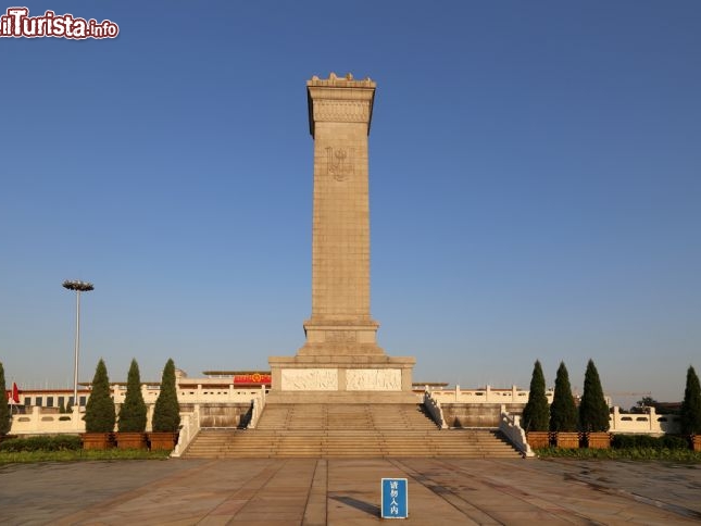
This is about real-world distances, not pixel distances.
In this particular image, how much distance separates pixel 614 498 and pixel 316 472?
915 centimetres

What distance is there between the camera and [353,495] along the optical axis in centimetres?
1593

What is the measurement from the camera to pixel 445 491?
1670 cm

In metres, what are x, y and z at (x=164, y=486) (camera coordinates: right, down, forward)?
(-5.19, 6.24, 18.34)

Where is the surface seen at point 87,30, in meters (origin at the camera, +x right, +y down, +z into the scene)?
(-10.87, -9.58, 27.12)

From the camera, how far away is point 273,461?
26045 mm

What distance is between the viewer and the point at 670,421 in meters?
36.0

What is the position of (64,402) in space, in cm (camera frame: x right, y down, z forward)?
(-3114, 1521, 7151)

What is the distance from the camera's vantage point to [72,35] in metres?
26.7

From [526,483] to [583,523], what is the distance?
632 cm

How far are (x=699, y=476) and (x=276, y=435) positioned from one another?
17333mm

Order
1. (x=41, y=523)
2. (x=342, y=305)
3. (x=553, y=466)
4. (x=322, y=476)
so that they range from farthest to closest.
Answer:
(x=342, y=305)
(x=553, y=466)
(x=322, y=476)
(x=41, y=523)

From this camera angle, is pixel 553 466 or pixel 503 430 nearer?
pixel 553 466

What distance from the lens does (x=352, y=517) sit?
12938 millimetres

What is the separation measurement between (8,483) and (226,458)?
963cm

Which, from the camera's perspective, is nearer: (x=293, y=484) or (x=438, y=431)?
(x=293, y=484)

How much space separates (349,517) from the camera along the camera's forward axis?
1294cm

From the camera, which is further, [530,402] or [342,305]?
[342,305]

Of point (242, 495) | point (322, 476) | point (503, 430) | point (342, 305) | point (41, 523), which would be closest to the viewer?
point (41, 523)

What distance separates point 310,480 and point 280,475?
1.96m

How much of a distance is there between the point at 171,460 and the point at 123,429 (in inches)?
211

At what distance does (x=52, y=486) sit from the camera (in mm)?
18716

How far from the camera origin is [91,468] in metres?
23.5
